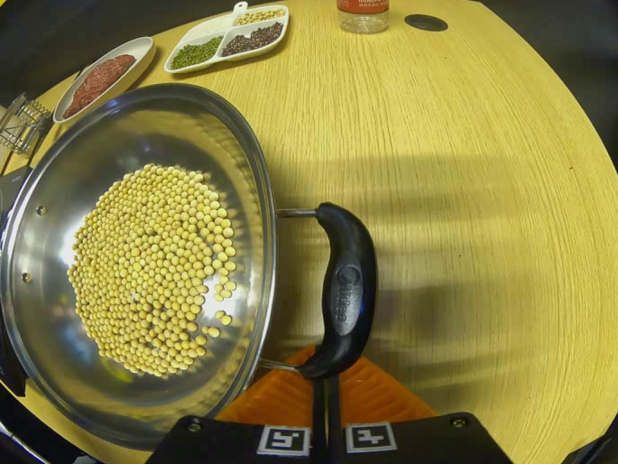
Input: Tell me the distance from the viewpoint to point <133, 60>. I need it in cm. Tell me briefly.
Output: Looks like 33.4 cm.
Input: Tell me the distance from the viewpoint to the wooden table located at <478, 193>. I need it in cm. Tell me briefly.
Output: Looks like 18.4 cm.
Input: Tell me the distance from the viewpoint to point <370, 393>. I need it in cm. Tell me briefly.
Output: Looks like 9.1 cm.
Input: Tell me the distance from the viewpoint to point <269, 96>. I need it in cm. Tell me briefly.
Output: Looks like 25.0 cm.
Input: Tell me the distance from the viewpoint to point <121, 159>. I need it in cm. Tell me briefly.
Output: Looks like 22.0 cm.
